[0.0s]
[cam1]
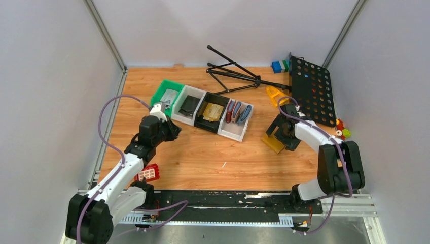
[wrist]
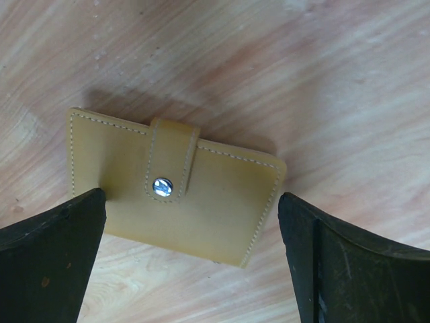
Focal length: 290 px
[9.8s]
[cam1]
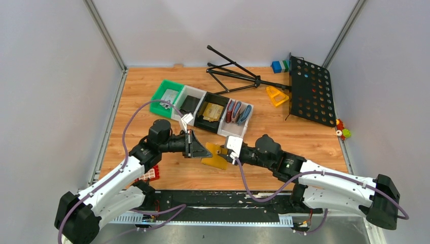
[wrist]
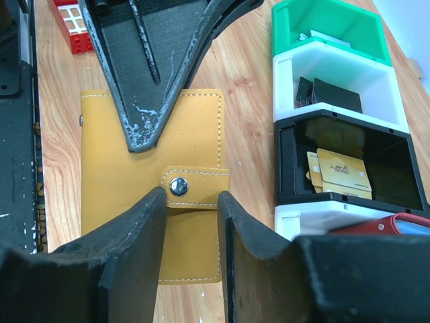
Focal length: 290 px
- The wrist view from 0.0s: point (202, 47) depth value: 0.12 m
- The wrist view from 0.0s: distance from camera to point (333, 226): 0.09 m
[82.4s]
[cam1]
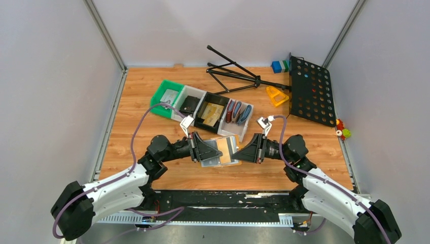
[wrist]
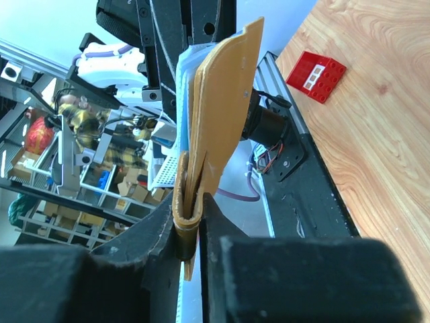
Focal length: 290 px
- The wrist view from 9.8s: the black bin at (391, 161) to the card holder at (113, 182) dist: 0.40 m
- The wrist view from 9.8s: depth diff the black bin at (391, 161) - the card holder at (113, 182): 0.27 m
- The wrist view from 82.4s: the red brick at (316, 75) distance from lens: 0.46 m
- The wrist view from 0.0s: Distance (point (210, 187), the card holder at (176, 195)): 0.02 m
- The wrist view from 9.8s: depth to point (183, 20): 0.14 m
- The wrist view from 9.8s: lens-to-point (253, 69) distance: 0.47 m
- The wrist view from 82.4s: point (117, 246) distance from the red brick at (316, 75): 0.45 m
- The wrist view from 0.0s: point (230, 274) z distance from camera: 0.19 m
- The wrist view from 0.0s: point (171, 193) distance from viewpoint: 0.14 m
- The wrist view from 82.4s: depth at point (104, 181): 4.30 m
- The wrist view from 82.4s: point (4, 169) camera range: 4.27 m
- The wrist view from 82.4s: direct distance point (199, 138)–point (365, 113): 0.34 m
